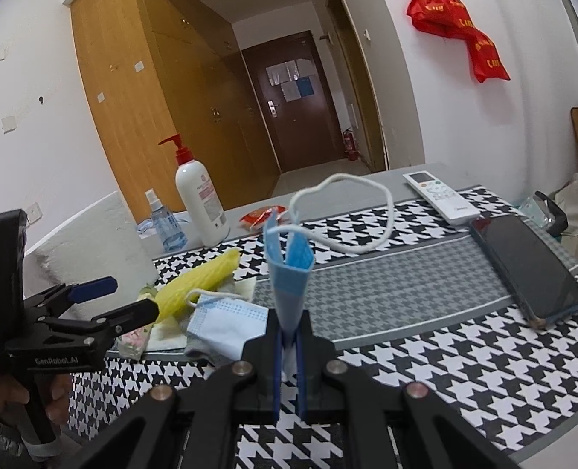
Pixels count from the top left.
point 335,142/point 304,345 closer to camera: point 304,345
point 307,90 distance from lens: 3344 mm
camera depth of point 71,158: 1088 mm
